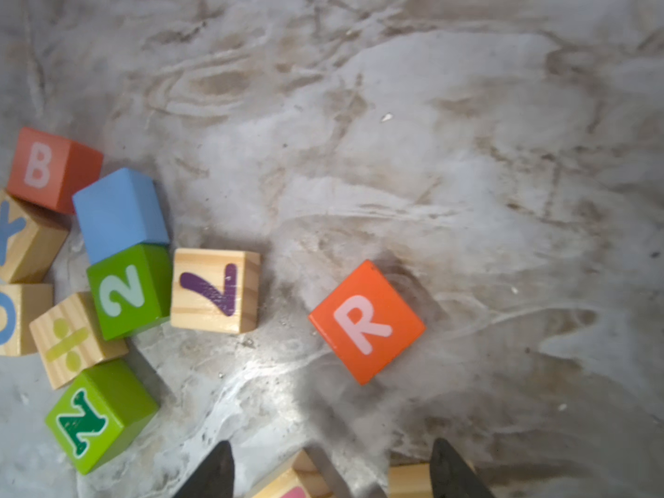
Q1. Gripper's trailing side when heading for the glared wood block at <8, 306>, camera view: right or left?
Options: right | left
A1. right

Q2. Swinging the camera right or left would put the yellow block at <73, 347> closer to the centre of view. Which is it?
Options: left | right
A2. left

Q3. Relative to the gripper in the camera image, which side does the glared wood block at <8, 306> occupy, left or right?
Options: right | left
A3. left

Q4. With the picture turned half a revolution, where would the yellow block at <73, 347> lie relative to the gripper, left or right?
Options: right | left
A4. right

